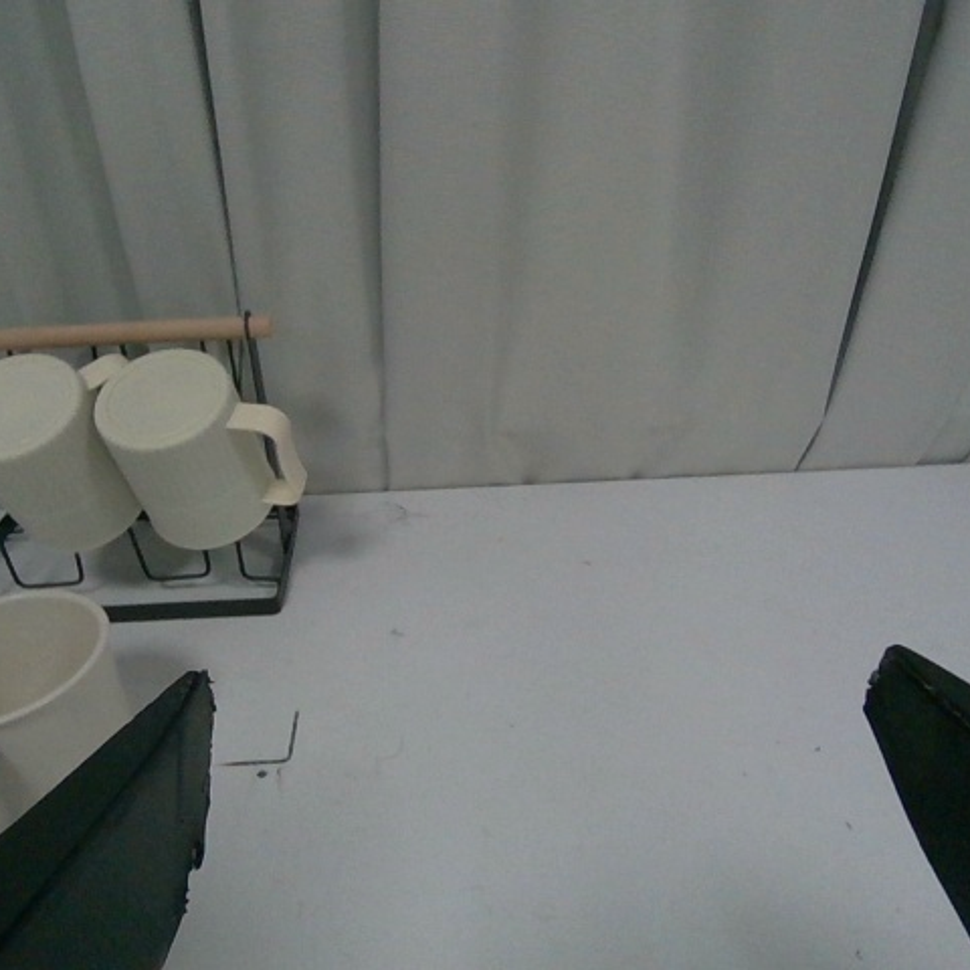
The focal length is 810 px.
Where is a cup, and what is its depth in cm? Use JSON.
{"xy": [180, 433], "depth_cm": 42.0}
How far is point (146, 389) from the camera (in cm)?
43.6
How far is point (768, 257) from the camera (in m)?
0.533
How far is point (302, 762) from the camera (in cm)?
41.8
